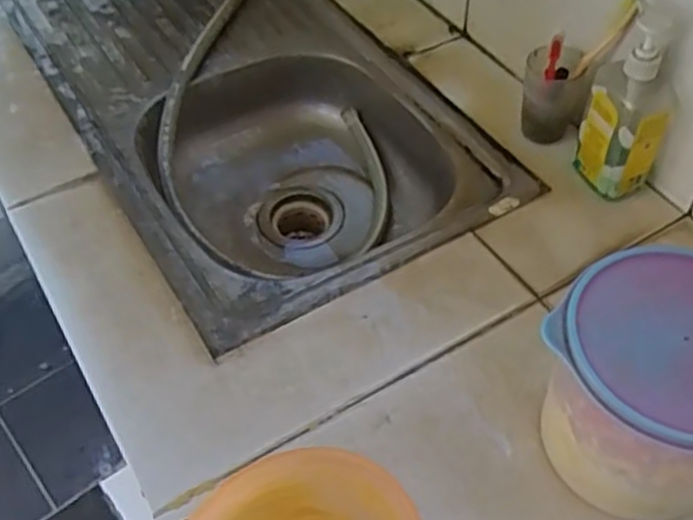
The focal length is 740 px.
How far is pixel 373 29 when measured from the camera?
1.012 metres

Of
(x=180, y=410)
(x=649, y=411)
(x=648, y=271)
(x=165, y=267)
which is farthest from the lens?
(x=165, y=267)

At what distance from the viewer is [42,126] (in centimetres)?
90.4

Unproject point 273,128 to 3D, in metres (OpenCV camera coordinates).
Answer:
(-0.099, -0.179, 1.030)

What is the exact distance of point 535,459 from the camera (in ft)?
1.999

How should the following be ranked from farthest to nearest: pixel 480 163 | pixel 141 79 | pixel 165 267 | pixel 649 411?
pixel 141 79
pixel 480 163
pixel 165 267
pixel 649 411

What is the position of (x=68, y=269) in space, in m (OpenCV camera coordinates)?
(-0.275, 0.010, 0.755)

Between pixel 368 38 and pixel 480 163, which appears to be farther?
pixel 368 38

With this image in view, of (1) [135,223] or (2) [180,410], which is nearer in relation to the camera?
(2) [180,410]

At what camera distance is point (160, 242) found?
78.0cm

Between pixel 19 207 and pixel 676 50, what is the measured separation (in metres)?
0.683

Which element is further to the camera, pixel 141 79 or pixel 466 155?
pixel 141 79

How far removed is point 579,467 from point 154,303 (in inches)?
16.38

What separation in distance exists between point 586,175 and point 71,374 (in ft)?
4.023

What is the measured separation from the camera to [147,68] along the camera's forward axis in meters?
1.010

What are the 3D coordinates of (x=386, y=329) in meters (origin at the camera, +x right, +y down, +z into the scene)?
(0.038, 0.066, 0.702)

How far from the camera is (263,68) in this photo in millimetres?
997

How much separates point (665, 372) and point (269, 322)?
36.2 centimetres

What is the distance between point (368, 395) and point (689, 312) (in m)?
0.275

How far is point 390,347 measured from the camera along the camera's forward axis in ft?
2.252

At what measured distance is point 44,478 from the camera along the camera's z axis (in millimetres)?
1508

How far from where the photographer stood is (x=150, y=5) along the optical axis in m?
1.051

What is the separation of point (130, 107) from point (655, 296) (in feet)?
2.207
